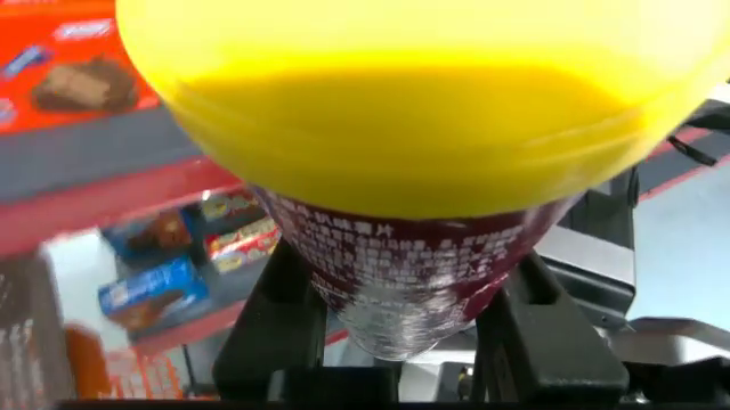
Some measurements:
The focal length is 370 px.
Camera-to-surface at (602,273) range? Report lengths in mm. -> Around 445 mm
